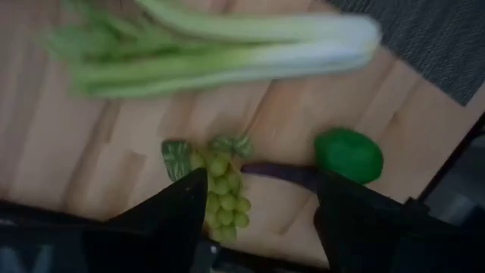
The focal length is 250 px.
Suppose the lens faces north horizontally: is the green round fruit at 348,155 more to the east or west of the image centre?
East
Is the green round fruit at 348,155 closest to the right or left edge of the photo?
Right
